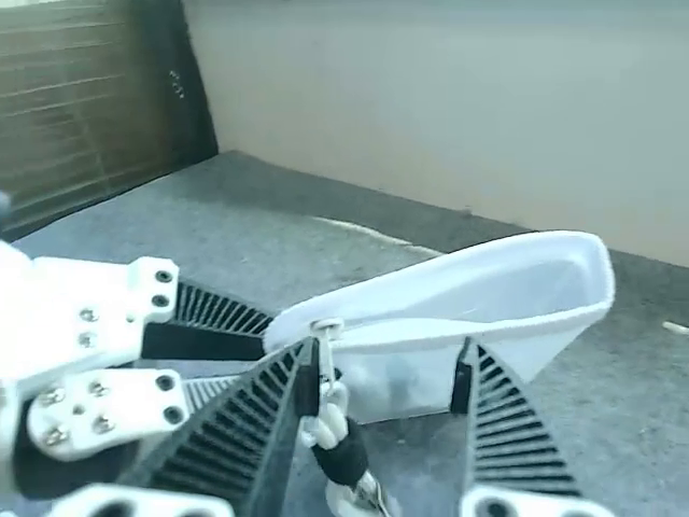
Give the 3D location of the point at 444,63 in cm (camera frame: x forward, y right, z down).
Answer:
(48.8, 8.7, -19.6)

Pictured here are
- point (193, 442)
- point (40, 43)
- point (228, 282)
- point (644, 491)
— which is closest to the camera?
point (193, 442)

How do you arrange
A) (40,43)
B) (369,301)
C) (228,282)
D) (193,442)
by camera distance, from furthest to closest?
(40,43)
(228,282)
(369,301)
(193,442)

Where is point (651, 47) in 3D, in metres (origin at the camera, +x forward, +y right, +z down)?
(0.380, 0.231, -0.165)

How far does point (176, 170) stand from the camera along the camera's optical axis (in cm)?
76.2

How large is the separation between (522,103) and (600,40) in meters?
0.08

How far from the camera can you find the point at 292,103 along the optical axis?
0.64 meters

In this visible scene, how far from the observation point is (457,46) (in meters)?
0.47

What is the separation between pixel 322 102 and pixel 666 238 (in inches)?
16.03

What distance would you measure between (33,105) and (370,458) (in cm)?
60.0

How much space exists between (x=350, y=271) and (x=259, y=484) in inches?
15.11

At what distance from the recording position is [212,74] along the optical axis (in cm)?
71.1

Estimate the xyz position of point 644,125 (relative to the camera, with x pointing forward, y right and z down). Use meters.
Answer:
(0.412, 0.243, -0.113)

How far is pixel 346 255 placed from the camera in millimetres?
487

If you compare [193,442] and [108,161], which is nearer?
[193,442]

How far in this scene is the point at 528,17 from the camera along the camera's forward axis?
1.384ft

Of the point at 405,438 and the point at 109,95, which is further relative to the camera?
the point at 109,95

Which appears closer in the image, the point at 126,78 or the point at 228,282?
the point at 228,282

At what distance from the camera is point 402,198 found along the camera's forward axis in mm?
573

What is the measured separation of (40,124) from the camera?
618 millimetres

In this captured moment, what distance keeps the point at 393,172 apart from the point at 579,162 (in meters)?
0.22

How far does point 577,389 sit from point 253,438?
305 mm

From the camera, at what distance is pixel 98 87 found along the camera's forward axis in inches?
25.70
